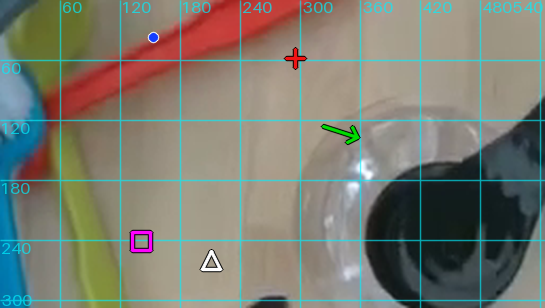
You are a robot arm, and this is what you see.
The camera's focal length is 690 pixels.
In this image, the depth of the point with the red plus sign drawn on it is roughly 31 centimetres.
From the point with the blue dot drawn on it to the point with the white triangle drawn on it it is 10 centimetres.
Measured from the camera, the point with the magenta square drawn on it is 31 centimetres away.
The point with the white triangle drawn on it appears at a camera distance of 31 centimetres.
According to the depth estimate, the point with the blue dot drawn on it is 32 centimetres from the camera.
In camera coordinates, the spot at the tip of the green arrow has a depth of 30 centimetres.
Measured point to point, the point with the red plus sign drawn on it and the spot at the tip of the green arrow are 4 centimetres apart.
